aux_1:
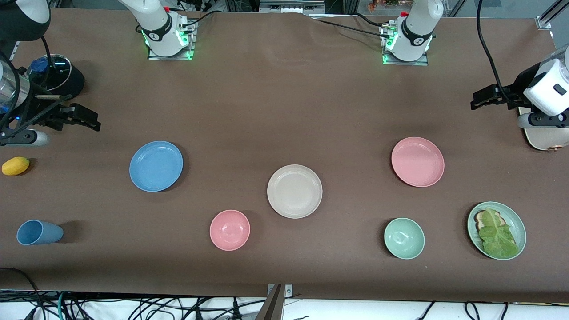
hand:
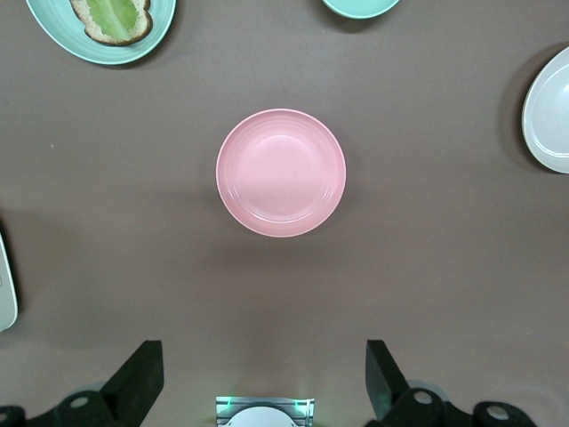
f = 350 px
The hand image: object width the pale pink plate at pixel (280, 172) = 0.198 m
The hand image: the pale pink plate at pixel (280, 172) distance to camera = 0.548 m
